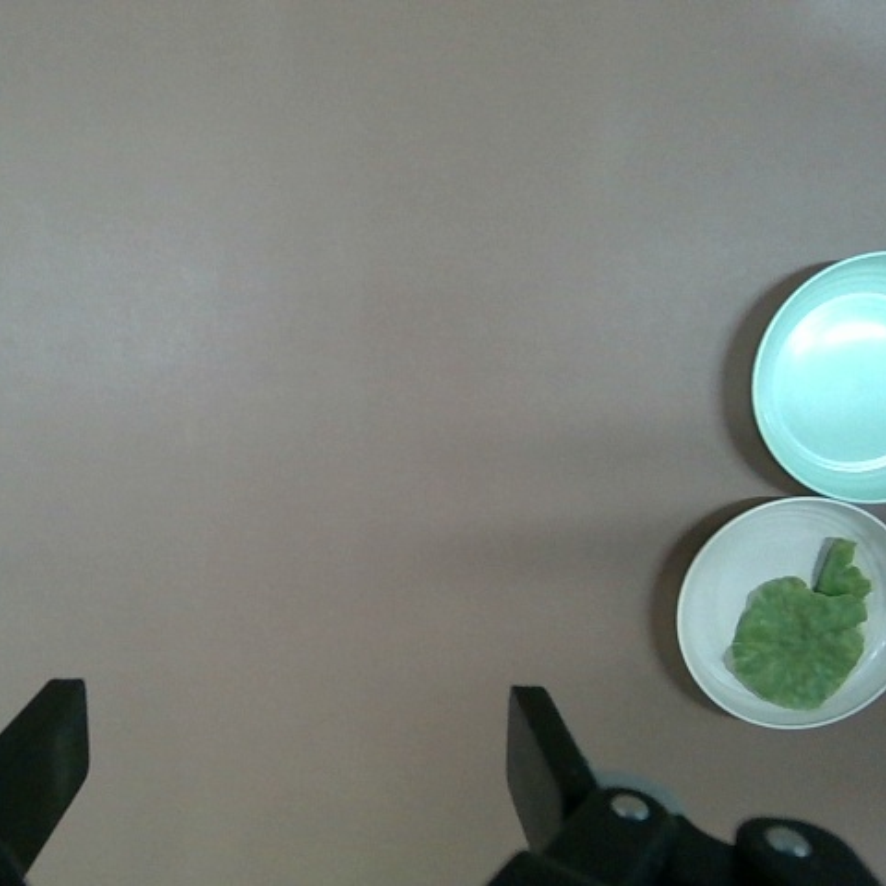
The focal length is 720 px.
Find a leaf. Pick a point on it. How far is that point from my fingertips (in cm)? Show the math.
Where the fingertips would meet: pixel (298, 721), depth ~ 16.4 cm
Leaf: pixel (794, 650), depth ~ 59.8 cm
Forward = object depth - fingertip depth = 59.8 - 16.4 = 43.4 cm
Right of the fingertips ~ 39.1 cm
Down from the fingertips ~ 10.6 cm
Total distance = sqrt(forward**2 + right**2 + down**2) = sqrt(43.4**2 + 39.1**2 + 10.6**2) = 59.4 cm
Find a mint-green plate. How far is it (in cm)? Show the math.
Pixel: (840, 373)
Edge pixels: (839, 263), (839, 499)
Span in pixels = 499 - 263 = 236 px
Real span ~ 18.8 cm
Depth = focal length * real span / span in pixels = 720 * 18.8 / 236 = 57.4 cm
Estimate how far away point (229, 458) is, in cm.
60.2
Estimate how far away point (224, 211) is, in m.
0.578
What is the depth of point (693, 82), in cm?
55.8
